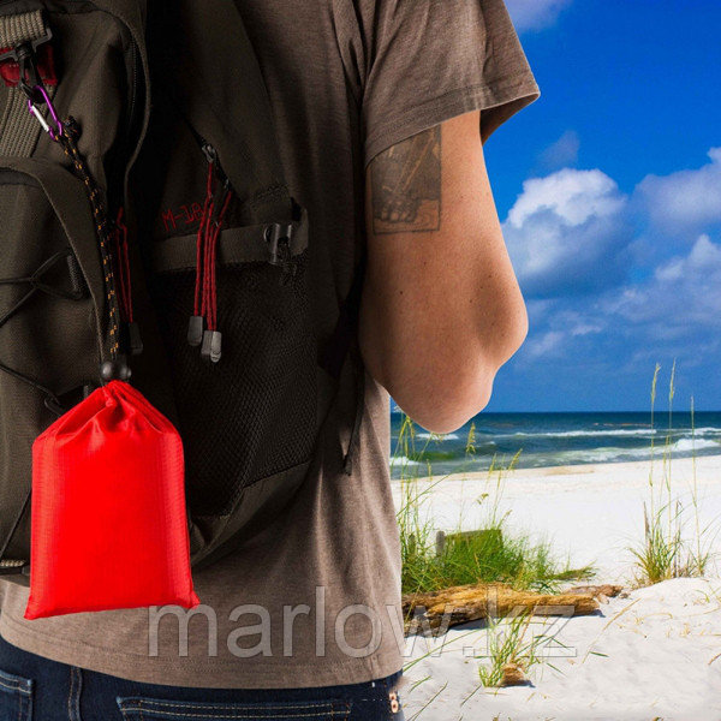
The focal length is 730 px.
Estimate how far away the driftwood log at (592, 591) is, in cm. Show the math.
Edges: (567, 592), (623, 589)
Physical size ~ 26.5 cm
Size in pixels = sqrt((623 - 567)**2 + (592 - 589)**2) = 56 px
Distance = focal length * physical size / size in pixels = 730 * 26.5 / 56 = 345.4 cm
